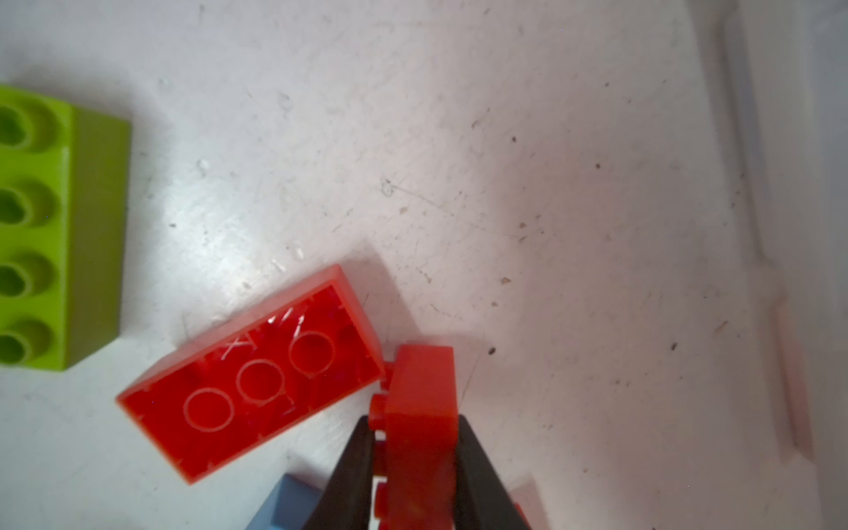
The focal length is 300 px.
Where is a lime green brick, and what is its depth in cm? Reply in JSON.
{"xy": [63, 144], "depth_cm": 6.9}
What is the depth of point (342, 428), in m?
0.12
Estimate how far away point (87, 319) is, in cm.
8.3
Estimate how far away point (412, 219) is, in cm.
10.3
